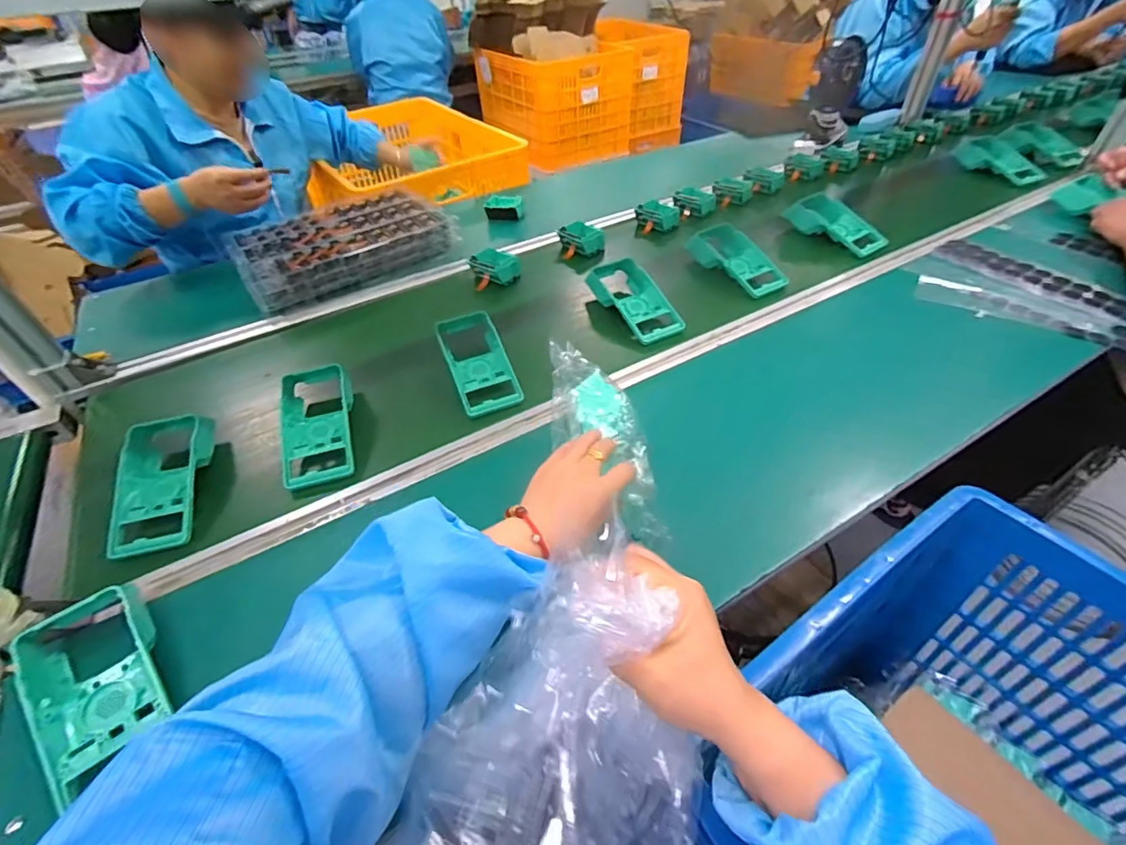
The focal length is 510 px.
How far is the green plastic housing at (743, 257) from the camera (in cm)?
89.7
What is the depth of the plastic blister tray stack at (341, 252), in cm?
98.4
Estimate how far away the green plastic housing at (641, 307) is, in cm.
81.8
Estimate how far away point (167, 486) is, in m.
0.57
